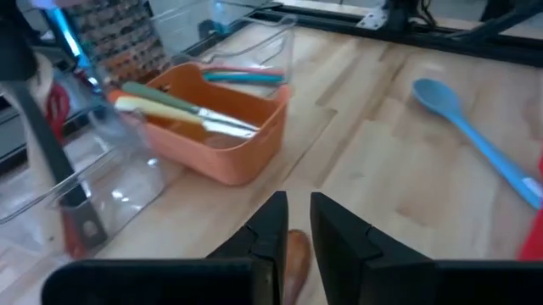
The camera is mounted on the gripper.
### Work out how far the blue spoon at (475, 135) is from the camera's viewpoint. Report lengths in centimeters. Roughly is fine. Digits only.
37

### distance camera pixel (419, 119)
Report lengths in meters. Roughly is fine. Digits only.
0.42

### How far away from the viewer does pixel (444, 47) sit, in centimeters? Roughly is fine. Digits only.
55

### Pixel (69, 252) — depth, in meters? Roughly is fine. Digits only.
0.29

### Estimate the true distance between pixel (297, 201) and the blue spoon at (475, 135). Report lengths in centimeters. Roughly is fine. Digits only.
26

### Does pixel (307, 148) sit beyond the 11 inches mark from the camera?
Yes

